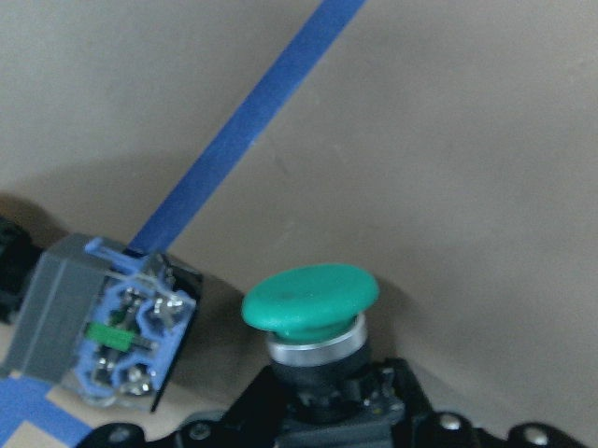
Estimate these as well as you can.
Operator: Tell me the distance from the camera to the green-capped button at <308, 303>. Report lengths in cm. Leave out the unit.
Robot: 11.8
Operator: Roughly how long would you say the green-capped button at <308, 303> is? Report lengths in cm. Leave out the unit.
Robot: 4.0
